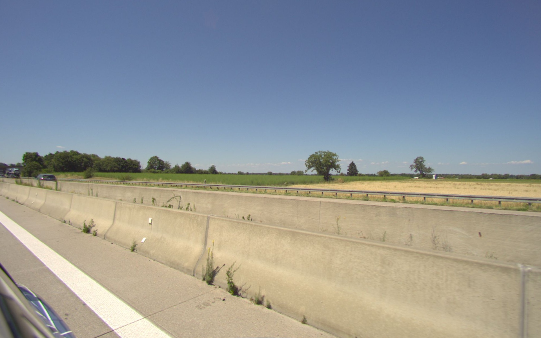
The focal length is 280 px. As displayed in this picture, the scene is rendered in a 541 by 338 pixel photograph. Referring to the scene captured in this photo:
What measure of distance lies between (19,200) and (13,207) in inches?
77.1

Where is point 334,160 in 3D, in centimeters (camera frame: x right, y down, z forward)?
(1632, -183, 6765)

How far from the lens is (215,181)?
55536 mm

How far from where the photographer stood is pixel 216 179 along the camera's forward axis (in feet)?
182

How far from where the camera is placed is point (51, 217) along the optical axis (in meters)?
9.27

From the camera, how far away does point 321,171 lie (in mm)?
70423

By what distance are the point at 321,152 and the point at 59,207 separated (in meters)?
65.1

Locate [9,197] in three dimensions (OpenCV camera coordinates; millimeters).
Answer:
(-14886, 1670, 16266)

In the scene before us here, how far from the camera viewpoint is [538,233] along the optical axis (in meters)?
3.41

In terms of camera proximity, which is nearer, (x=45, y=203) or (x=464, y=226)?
(x=464, y=226)

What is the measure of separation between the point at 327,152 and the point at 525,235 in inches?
2681

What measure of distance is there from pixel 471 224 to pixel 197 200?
253 inches

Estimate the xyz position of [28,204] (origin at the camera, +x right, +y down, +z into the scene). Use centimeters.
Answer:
(-1052, 159, 1243)

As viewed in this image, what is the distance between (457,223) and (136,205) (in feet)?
33.3

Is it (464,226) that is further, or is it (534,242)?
(464,226)

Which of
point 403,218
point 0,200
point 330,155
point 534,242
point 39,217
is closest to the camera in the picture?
point 534,242

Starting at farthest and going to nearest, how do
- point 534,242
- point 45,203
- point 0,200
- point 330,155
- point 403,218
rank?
point 330,155, point 0,200, point 45,203, point 403,218, point 534,242

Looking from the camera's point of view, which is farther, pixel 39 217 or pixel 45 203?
pixel 45 203

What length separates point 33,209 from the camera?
1147 centimetres

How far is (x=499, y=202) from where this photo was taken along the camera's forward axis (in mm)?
18978

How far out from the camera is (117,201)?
1167cm

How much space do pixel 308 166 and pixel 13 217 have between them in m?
64.9

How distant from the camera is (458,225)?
397 centimetres
